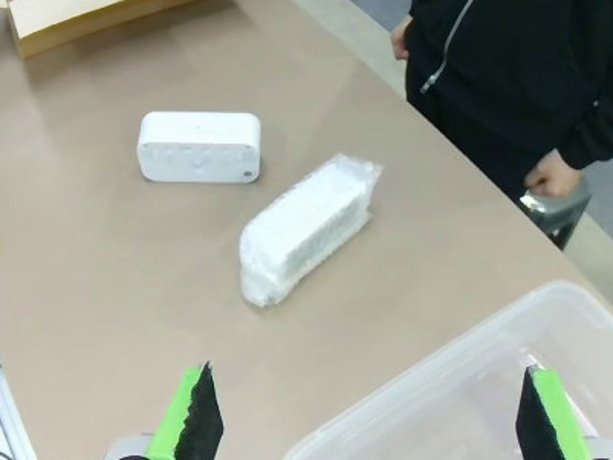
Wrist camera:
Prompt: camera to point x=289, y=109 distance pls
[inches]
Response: 28.5 in

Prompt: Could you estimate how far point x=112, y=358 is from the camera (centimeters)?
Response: 50.5 cm

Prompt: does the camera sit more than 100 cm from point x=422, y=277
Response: nope

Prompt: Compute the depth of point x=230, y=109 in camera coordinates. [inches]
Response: 28.1 in

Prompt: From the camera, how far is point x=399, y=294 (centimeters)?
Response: 57.1 cm

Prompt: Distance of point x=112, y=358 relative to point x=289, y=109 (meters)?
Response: 0.394 m

